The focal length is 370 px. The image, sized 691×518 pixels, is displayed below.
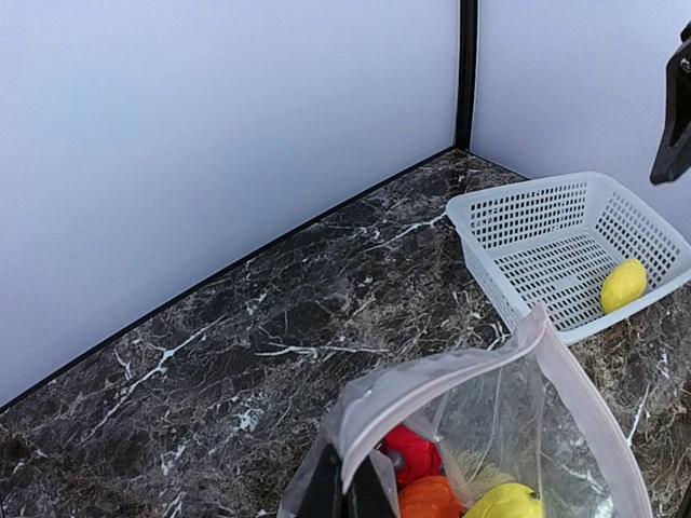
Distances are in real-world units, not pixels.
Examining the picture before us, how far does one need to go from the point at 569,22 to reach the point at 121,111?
783 millimetres

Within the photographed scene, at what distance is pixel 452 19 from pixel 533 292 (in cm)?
60.3

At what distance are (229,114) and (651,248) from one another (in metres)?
0.687

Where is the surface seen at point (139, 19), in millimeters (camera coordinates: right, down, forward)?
(-243, -297, 345)

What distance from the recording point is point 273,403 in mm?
411

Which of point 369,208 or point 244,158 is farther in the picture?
point 369,208

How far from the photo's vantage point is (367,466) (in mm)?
76

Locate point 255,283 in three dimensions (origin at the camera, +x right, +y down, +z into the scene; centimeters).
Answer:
(-12.4, 3.4, 56.0)

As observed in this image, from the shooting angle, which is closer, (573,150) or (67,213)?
(67,213)

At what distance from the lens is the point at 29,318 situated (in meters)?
0.413

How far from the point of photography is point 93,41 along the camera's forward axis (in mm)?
322

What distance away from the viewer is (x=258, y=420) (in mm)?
395

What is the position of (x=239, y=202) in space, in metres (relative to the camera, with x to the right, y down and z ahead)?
(-0.156, -0.094, 0.576)

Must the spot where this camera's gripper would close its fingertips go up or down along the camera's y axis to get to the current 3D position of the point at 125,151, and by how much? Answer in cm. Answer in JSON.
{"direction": "up", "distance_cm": 19.8}

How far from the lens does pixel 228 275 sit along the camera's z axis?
578 mm

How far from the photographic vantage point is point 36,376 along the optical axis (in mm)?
449

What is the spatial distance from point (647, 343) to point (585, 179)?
0.292 meters

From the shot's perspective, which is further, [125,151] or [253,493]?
[125,151]

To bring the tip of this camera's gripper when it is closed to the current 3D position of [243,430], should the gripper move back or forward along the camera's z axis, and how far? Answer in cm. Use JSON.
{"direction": "forward", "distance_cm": 29.3}

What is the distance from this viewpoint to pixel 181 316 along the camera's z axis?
1.714 feet

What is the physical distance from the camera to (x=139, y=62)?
37.5 cm

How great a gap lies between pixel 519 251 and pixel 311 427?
1.351 feet

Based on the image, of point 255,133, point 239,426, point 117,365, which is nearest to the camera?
point 239,426

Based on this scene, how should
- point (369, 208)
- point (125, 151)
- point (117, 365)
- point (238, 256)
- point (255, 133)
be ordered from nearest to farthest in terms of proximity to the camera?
point (125, 151), point (117, 365), point (255, 133), point (238, 256), point (369, 208)

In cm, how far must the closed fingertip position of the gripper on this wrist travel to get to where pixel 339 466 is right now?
1.9

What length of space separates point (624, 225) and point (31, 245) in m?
0.903

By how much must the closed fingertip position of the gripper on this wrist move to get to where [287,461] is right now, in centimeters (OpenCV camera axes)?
(-5.5, 16.1, 26.4)
